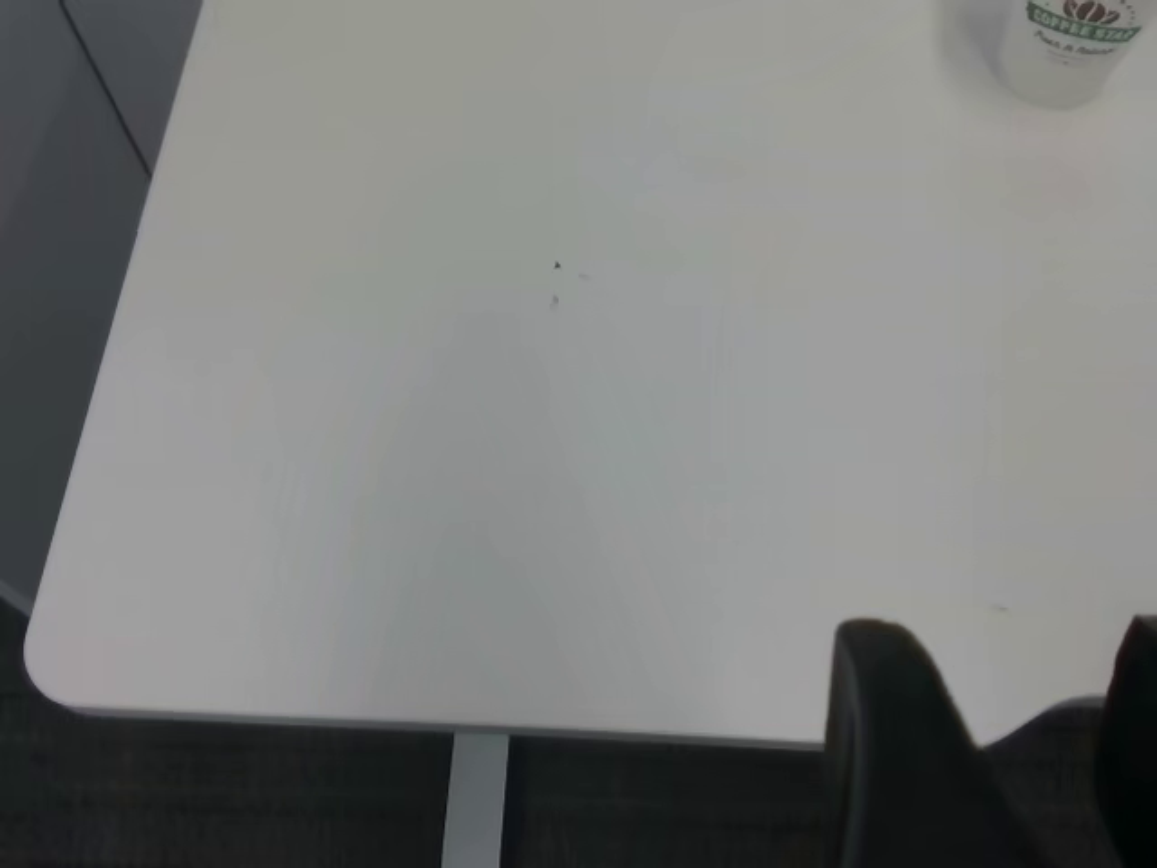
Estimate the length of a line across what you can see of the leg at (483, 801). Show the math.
Real span: about 6.4 cm
Edge pixels: (448, 799), (503, 803)
Span in the image = sqrt((503 - 448)^2 + (803 - 799)^2) = 55 px
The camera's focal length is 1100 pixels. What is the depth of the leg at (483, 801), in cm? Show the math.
Depth = focal length * real span / span in the image = 1100 * 6.4 / 55 = 128.0 cm
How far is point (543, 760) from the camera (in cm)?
128.0
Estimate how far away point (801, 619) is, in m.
0.484
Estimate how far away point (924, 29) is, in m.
0.638
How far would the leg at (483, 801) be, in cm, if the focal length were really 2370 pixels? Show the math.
Depth = focal length * real span / span in the image = 2370 * 6.4 / 55 = 275.8 cm
